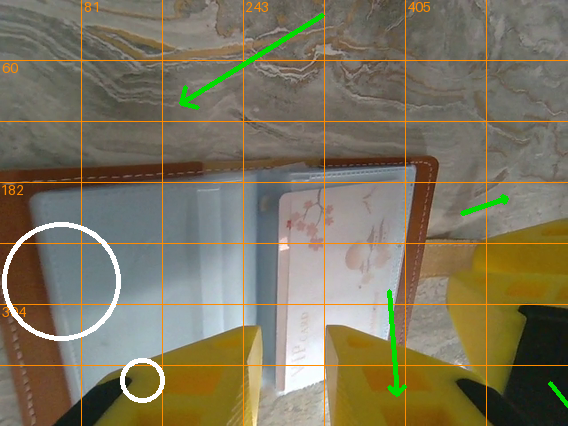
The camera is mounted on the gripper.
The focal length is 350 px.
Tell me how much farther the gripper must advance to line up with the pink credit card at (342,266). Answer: 45 millimetres
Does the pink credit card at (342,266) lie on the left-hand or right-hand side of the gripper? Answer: right
